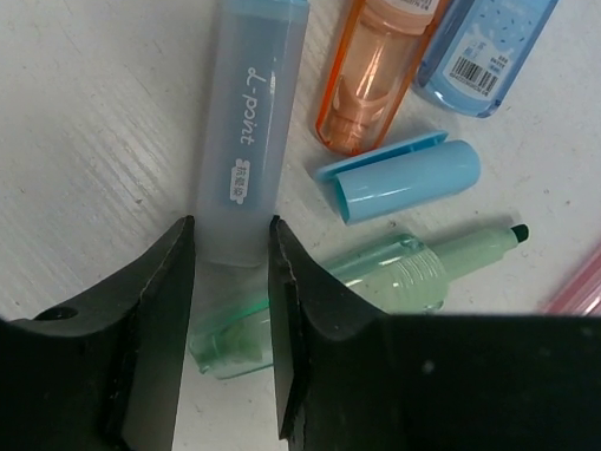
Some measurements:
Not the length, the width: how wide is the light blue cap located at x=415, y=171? 1.9 cm.
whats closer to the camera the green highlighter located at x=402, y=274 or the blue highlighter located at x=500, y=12 The blue highlighter.
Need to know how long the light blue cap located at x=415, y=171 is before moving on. 4.1 cm.
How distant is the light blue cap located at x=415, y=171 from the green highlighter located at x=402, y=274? 3.5 cm.
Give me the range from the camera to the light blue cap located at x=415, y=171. 13.0 cm.
